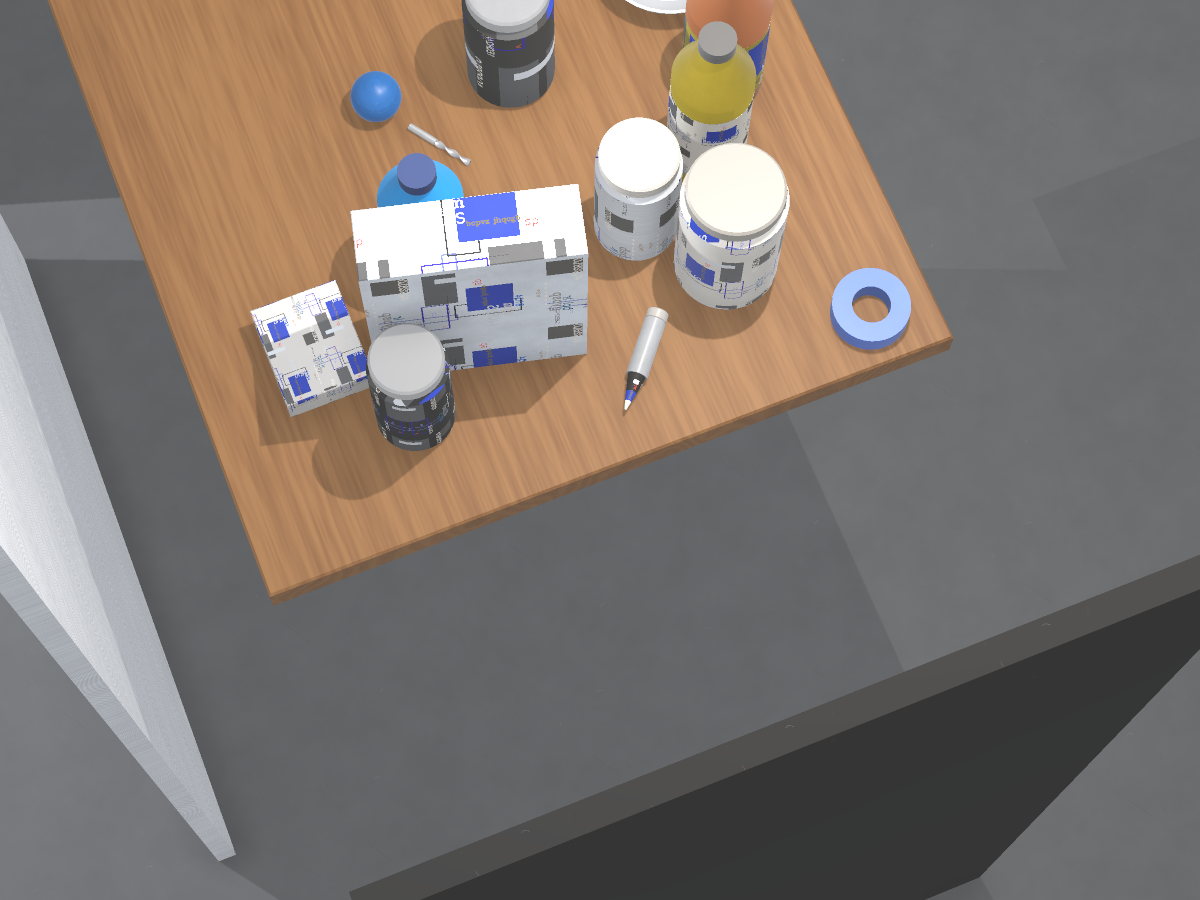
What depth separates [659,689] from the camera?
280.6cm

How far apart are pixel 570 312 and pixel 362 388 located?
0.194 m

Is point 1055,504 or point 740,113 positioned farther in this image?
point 1055,504

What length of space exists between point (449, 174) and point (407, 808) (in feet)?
3.339

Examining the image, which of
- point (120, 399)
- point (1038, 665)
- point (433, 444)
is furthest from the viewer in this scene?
point (120, 399)

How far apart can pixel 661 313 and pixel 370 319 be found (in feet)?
0.851

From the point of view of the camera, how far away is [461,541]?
286.0 cm

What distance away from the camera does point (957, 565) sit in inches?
112.47

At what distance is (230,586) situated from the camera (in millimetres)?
2840

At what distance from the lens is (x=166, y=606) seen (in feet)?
9.290

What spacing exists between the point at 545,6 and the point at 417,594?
1014 mm

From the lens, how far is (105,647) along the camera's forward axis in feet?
6.879

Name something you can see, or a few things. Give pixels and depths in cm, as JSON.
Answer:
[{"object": "ball", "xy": [375, 96], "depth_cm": 206.7}]

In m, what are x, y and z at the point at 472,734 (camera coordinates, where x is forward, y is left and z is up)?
(2.787, 0.143, -0.319)

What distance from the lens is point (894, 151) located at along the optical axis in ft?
9.925

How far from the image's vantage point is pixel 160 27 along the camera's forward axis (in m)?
2.131

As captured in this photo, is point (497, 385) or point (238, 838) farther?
point (238, 838)

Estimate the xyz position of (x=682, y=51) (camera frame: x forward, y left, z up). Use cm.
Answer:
(196.8, -6.5, 31.5)
